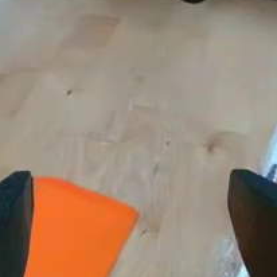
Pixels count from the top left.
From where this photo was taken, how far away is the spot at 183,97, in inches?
14.6 in.

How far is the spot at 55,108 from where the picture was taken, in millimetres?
364 mm.

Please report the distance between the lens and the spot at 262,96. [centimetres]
37.1 cm.

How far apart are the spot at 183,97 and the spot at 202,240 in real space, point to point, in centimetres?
13.1 cm.

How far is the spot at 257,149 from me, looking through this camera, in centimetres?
33.2 cm.

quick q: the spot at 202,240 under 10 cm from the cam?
Nope.

